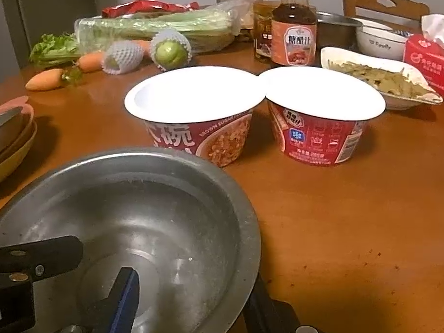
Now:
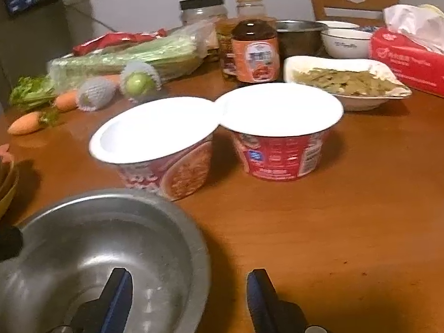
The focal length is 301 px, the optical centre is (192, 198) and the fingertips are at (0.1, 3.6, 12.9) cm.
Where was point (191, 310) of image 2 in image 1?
[240, 282]
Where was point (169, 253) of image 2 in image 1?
[207, 222]
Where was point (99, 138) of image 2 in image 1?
[133, 96]
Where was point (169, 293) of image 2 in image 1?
[202, 265]
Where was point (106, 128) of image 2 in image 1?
[141, 87]
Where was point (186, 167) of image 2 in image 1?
[226, 137]
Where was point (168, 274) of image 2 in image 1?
[203, 245]
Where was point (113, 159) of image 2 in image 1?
[151, 117]
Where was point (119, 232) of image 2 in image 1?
[151, 195]
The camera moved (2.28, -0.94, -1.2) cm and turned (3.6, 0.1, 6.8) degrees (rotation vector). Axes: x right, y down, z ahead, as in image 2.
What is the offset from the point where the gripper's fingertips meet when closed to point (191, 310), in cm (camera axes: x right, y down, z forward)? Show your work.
Same point in image 1: (240, 282)
Lens distortion: small
With the camera's turn undone = (240, 282) rotated by (-3.6, -0.1, -6.8) degrees = (251, 296)
Parallax in x = 251 − 191 = 60 px
Pixels from centre = 251 − 192 = 59 px
Depth = (focal length × move right − pixels from centre × move ahead) / parallax = (301 × 2.28 − 59 × (-1.2)) / 60 = (686.28 − (-70.8)) / 60 = 757.08 / 60 = 12.6 cm
Right of the camera ≈ 0.0 cm
Down from the camera ≈ 5.0 cm
From the fingertips = (right, down, depth) − fingertips = (0.0, 5.0, 12.6) − (0.1, 3.6, 12.9) = (-0.1, 1.4, -0.3) cm
Is that point where the fingertips would close? maybe
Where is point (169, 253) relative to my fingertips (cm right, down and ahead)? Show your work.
Same point in image 1: (207, 222)
Lens distortion: small
With the camera's turn undone = (207, 222) rotated by (-3.6, -0.1, -6.8) degrees = (210, 239)
Parallax in x = 210 − 169 = 41 px
Pixels from centre = 210 − 192 = 18 px
Depth = (focal length × move right − pixels from centre × move ahead) / parallax = (301 × 2.28 − 18 × (-1.2)) / 41 = (686.28 − (-21.6)) / 41 = 707.88 / 41 = 17.3 cm
Right of the camera = (x − centre x) × depth / focal length = (169 − 192) × 17.3 / 301 = -1.3 cm
Down from the camera = (y − centre y) × depth / focal length = (253 − 198) × 17.3 / 301 = 3.2 cm
From the fingertips = (right, down, depth) − fingertips = (-1.3, 3.2, 17.3) − (0.1, 3.6, 12.9) = (-1.4, -0.4, 4.4) cm
Is that point where the fingertips would close? no
